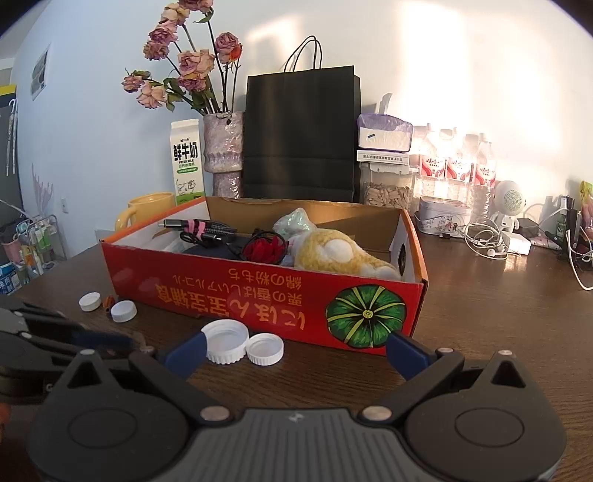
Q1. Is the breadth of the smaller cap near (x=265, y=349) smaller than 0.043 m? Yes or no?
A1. Yes

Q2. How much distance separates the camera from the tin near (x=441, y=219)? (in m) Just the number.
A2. 0.474

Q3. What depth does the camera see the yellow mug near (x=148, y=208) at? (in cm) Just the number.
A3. 43.0

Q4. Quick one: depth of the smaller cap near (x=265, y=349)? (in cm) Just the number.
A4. 20.7

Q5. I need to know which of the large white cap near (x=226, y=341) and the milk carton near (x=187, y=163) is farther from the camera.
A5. milk carton

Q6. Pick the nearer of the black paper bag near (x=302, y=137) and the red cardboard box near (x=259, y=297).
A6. red cardboard box

